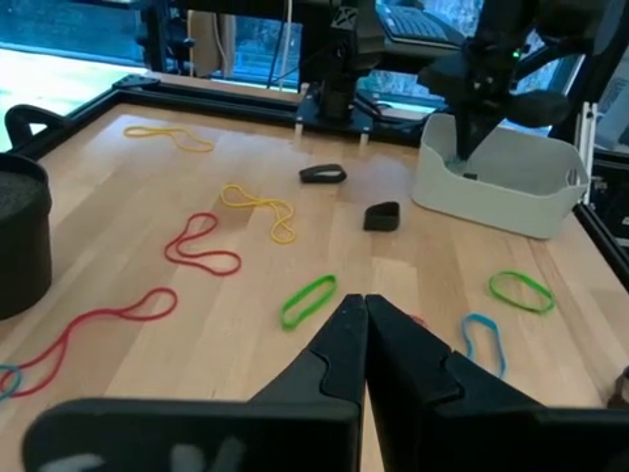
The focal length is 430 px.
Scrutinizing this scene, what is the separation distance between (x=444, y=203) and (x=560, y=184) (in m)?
0.171

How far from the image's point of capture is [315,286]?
1.334 feet

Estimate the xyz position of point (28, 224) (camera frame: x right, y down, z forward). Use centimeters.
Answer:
(-20.9, -0.8, 30.6)

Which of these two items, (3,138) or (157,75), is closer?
(157,75)

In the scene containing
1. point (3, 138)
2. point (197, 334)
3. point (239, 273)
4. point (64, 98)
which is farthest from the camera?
point (64, 98)

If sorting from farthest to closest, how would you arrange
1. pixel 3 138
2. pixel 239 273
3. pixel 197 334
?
pixel 3 138 > pixel 239 273 > pixel 197 334

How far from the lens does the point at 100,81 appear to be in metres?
3.088

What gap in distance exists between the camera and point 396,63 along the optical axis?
1015 mm

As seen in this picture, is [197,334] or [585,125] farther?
[585,125]

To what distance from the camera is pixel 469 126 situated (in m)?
0.524

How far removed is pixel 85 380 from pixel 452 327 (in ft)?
0.995

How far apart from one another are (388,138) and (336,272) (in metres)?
0.348

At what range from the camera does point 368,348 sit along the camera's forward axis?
0.083 m

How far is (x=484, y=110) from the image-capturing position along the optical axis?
1.641 ft

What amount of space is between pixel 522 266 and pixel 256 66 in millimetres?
2865

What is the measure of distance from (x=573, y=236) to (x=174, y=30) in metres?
2.418

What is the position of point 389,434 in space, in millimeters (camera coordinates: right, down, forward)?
(14, 37, 79)

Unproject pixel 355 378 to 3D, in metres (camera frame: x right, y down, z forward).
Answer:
(0.006, 0.022, 0.064)

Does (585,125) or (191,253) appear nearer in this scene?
(191,253)

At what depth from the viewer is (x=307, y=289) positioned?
40.2 cm

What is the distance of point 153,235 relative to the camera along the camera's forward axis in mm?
441

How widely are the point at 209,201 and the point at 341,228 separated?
160 mm

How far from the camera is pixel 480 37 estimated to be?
473mm
